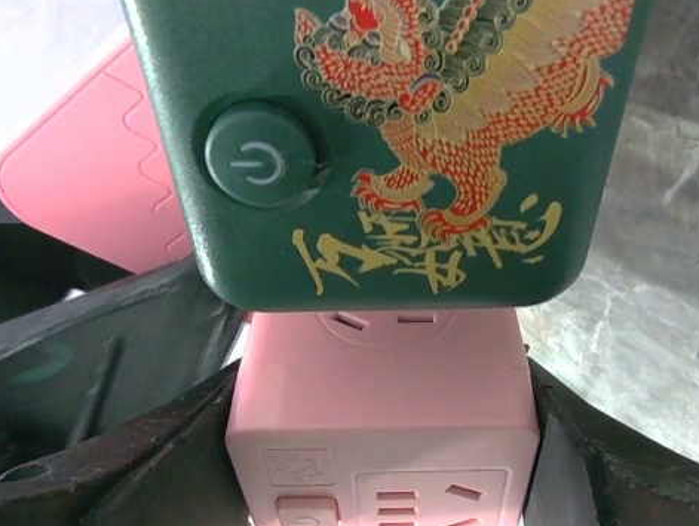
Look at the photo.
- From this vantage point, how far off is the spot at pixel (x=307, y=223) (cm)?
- The spot at pixel (x=307, y=223) sits about 7.8 cm away.
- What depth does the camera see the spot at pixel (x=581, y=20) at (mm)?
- Roughly 61 mm.
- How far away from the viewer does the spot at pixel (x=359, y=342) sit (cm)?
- That's 11.8 cm.
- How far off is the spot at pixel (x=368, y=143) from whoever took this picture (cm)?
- Maybe 7.1 cm.
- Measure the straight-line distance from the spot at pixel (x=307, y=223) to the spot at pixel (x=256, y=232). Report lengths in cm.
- Around 0.7 cm.
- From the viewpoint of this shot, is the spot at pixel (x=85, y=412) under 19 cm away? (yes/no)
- Yes
